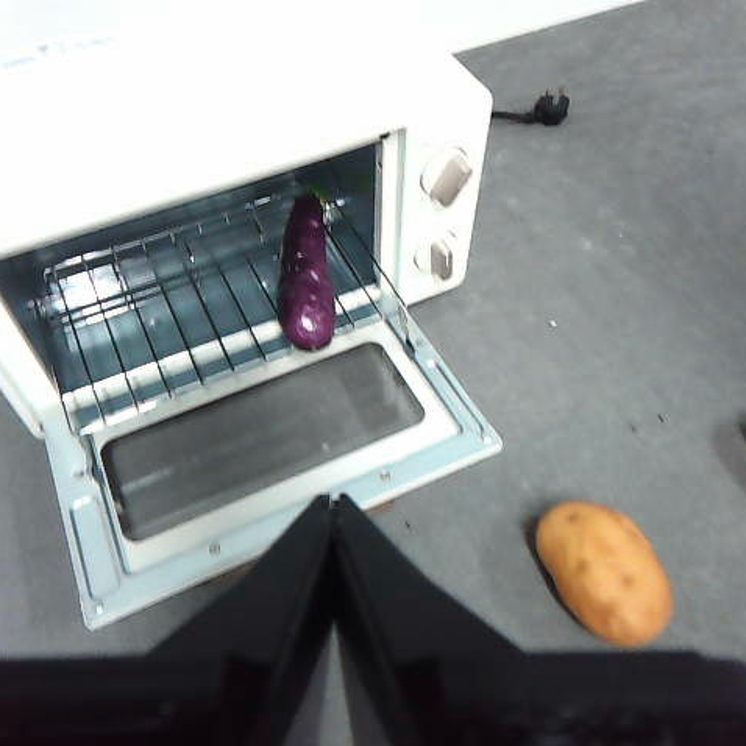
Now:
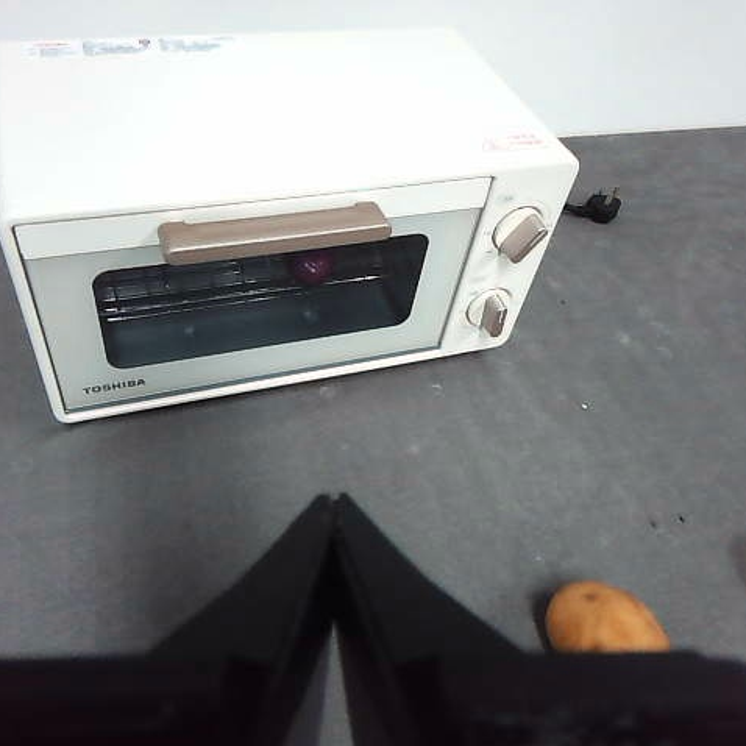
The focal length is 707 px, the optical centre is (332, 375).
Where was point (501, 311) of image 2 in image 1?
[447, 255]
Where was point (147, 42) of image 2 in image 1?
[45, 48]
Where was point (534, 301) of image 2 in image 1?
[493, 224]
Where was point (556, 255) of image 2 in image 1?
[509, 169]
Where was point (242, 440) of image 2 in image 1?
[225, 423]
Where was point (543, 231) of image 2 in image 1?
[468, 171]
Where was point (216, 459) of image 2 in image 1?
[202, 446]
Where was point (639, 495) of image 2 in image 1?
[615, 402]
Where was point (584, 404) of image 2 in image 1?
[553, 322]
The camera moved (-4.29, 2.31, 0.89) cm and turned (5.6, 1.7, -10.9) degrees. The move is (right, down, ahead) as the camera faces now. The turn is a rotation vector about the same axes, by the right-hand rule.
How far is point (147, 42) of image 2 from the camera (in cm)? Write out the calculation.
Match in image 1: (45, 48)
Lens distortion: small
Without the rotation = (45, 48) rotated by (-5.6, -1.7, 10.9) degrees = (92, 77)
Parallax in x = 92 - 147 = -55 px
Pixels from centre = 92 - 332 = -240 px
Depth = (focal length * move right - pixels from centre * move ahead) / parallax = (707 * (-4.29) - (-240) * 0.89) / (-55) = (-3033.03 - (-213.6)) / (-55) = -2819.43 / (-55) = 51.3 cm
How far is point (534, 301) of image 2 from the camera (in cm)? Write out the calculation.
Match in image 1: (493, 224)
Lens distortion: small
Without the rotation = (493, 224) rotated by (-5.6, -1.7, 10.9) degrees = (488, 326)
Parallax in x = 488 - 534 = -46 px
Pixels from centre = 488 - 332 = 156 px
Depth = (focal length * move right - pixels from centre * move ahead) / parallax = (707 * (-4.29) - 156 * 0.89) / (-46) = (-3033.03 - 138.84) / (-46) = -3171.87 / (-46) = 69.0 cm
